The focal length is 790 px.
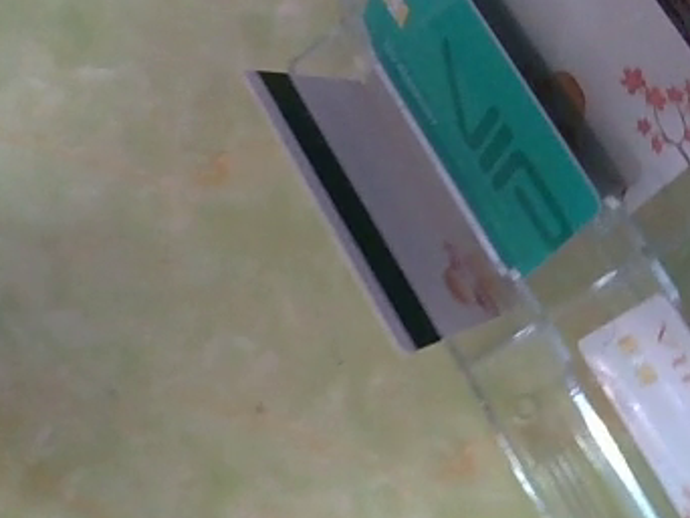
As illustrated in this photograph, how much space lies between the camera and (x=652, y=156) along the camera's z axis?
0.154 metres

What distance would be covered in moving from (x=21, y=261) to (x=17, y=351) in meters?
0.032

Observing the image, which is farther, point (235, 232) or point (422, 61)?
point (235, 232)

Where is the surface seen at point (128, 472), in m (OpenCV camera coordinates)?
(-0.071, 0.070, 0.262)

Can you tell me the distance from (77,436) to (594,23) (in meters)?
0.210

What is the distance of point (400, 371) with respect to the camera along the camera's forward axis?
239 mm

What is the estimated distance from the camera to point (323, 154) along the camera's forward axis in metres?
0.208

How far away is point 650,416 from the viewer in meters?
0.178

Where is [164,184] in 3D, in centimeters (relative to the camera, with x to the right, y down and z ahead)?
(-6.0, -2.5, 26.9)

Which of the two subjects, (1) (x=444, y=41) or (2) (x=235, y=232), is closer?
(1) (x=444, y=41)

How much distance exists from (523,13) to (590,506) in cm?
13.8

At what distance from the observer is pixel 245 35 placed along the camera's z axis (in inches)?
10.48

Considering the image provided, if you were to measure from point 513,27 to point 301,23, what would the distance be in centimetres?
10.3

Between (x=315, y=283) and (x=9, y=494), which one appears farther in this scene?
(x=9, y=494)

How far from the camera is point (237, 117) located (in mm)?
264

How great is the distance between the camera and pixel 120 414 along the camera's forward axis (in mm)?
265

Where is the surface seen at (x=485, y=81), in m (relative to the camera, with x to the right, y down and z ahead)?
(0.032, -0.040, 0.177)

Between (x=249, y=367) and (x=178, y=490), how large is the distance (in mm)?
46

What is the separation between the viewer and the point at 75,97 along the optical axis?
0.283 meters

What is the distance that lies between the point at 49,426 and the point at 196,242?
0.267ft

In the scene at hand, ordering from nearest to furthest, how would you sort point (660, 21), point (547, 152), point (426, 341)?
point (660, 21)
point (547, 152)
point (426, 341)

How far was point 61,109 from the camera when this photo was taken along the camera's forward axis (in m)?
0.284

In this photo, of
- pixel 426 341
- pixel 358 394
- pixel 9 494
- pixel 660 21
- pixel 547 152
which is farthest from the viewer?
pixel 9 494
